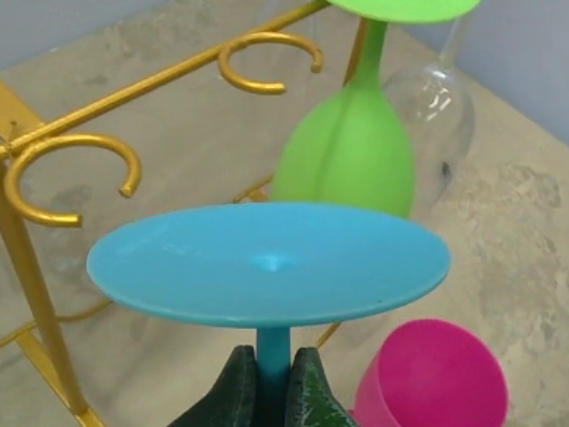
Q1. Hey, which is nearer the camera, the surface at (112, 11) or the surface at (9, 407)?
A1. the surface at (9, 407)

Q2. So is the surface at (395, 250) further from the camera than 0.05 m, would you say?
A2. yep

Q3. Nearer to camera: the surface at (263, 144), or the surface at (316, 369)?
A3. the surface at (316, 369)

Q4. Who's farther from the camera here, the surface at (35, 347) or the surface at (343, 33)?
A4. the surface at (343, 33)

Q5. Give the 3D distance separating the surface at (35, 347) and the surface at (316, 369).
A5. 0.351 m

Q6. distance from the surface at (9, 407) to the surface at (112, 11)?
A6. 0.479 m

